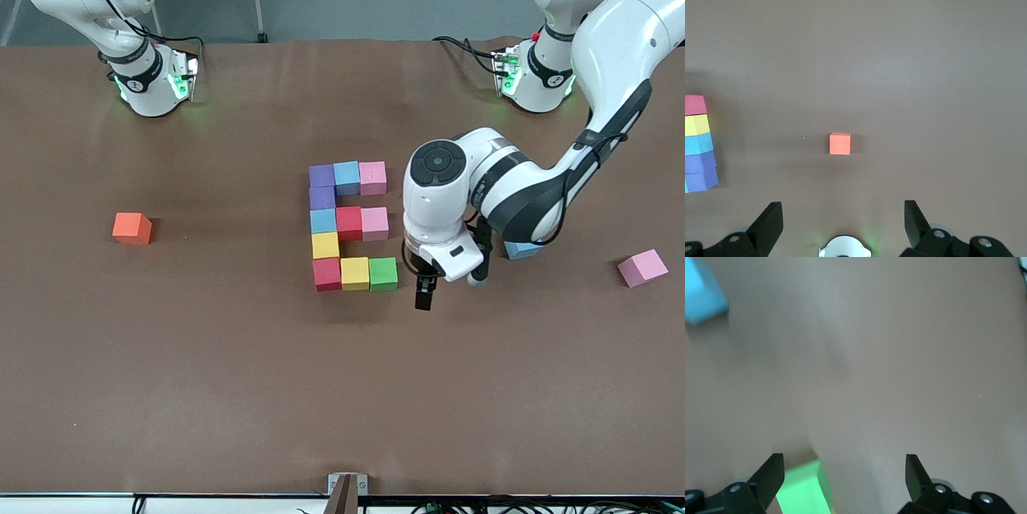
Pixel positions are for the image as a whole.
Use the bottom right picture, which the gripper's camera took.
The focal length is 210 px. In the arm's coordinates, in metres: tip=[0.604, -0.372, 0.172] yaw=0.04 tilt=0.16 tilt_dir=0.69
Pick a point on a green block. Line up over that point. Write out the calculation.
Green block: at (805, 490)
Going straight down, the gripper lands at: (837, 426)
Offset right in the picture ≈ -0.046 m
Offset up in the picture ≈ -0.072 m
Picture right, in the arm's axes = (cos(yaw), sin(yaw)) = (cos(0.04), sin(0.04)) = (0.999, 0.040)
Picture up, in the arm's axes = (-sin(yaw), cos(yaw)) = (-0.040, 0.999)
Move = offset right × picture right + offset up × picture up = -0.046 × (0.999, 0.040) + (-0.072) × (-0.040, 0.999) = (-0.043, -0.074) m
Goal = tip + move = (0.604, -0.372) + (-0.043, -0.074) = (0.561, -0.446) m
Distance to move = √((-0.043)² + (-0.074)²) = 0.086 m
Already lined up (within 0.02 m)? 0.086 ≥ 0.02, so no
